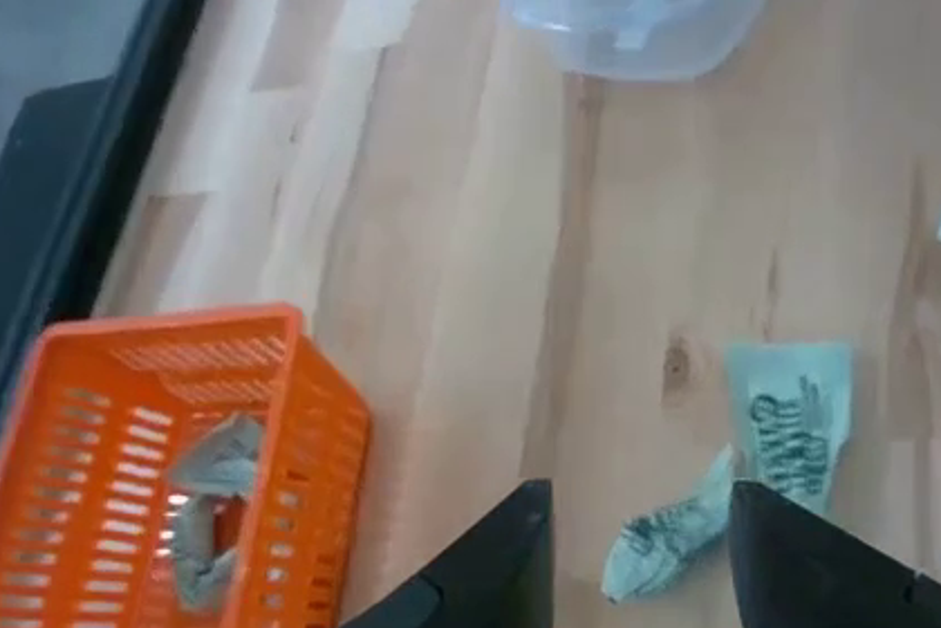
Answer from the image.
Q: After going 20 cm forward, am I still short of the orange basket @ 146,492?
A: no
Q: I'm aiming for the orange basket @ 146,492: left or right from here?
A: left
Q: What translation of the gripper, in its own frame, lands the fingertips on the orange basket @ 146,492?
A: left 17.1 cm, then down 7.3 cm, then forward 14.1 cm
